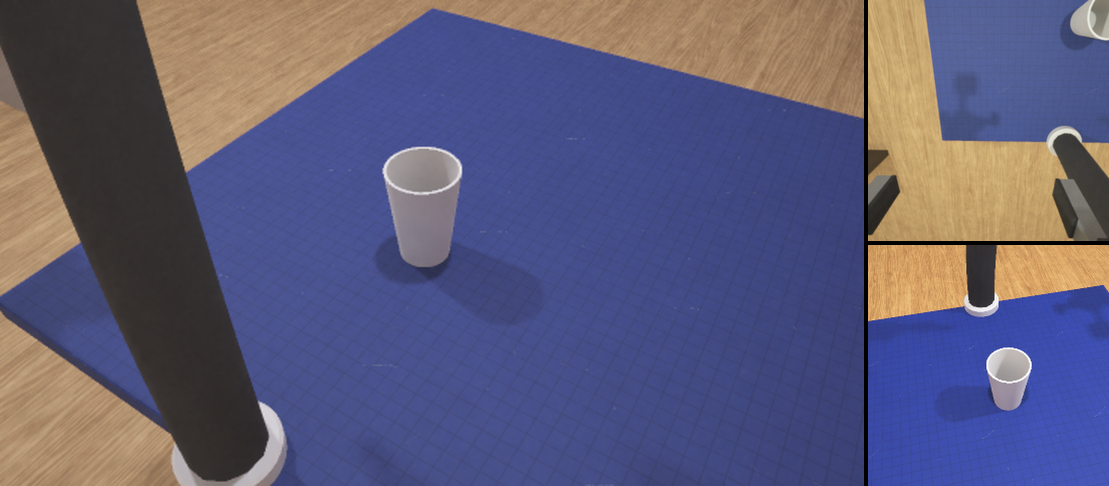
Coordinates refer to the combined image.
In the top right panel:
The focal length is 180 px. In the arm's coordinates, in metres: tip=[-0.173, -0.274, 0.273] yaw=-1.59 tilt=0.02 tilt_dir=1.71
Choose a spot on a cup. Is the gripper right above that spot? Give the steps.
Cup: pixel (1104, 18)
Where the gripper would land: (994, 79)
Offset right in the image ~ 0.218 m
Offset up in the image ~ 0.132 m
Image right, in the arm's axes = (cos(yaw), sin(yaw)) = (cos(-1.59), sin(-1.59)) = (-0.019, -1.000)
Image up, in the arm's axes = (-sin(yaw), cos(yaw)) = (1.000, -0.019)
Move = offset right * image right + offset up * image up = 0.218 * (-0.019, -1.000) + 0.132 * (1.000, -0.019) = (0.128, -0.221) m
New position = tip + move = (-0.173, -0.274) + (0.128, -0.221) = (-0.045, -0.495) m
Length of the move = sqrt(0.128**2 + (-0.221)**2) = 0.255 m
Lined up (within 0.02 m)? 0.255 >= 0.02, so no
